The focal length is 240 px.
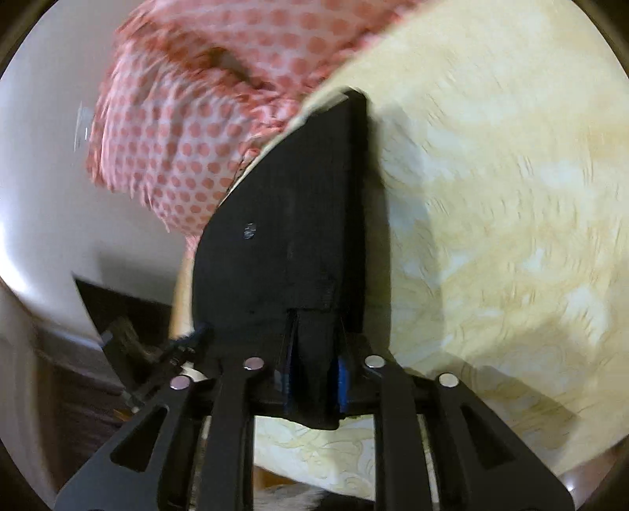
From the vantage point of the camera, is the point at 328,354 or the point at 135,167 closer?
the point at 328,354

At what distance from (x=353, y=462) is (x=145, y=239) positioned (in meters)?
0.996

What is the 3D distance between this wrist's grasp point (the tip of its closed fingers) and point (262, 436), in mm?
127

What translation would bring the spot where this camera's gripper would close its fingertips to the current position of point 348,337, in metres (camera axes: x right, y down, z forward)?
(0.012, -0.004, -0.035)

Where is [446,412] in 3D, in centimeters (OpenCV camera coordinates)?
(3.9, 4.6, 5.3)

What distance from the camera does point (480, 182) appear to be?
9.9 cm

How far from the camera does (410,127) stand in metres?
0.147

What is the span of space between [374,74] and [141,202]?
1.979 feet

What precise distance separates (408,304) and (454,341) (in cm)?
3.1

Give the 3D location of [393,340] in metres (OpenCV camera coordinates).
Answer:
(0.039, 0.042, 0.113)

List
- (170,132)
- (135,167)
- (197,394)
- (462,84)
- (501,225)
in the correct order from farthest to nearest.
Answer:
1. (135,167)
2. (170,132)
3. (462,84)
4. (501,225)
5. (197,394)

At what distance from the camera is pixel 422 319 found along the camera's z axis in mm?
105

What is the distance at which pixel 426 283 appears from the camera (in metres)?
0.109

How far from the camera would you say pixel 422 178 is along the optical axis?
0.129 m

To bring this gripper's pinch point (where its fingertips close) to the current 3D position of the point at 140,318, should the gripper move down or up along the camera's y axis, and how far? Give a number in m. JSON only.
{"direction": "down", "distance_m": 0.263}

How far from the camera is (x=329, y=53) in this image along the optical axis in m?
0.247

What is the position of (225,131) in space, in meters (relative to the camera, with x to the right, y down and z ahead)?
(-0.160, -0.222, 0.370)

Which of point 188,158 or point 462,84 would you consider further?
point 188,158

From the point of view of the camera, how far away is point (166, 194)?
1.545 feet

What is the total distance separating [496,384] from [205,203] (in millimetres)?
556

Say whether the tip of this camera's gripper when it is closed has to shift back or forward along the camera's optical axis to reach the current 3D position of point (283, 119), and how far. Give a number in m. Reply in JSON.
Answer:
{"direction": "forward", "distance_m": 0.189}

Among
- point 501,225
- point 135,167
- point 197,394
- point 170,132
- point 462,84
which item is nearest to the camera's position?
point 197,394

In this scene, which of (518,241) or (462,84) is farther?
(462,84)

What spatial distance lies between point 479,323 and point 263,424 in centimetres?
17.7

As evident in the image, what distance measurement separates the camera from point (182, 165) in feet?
1.363

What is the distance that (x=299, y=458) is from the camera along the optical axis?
0.408ft

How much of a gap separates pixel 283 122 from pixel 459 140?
0.921 feet
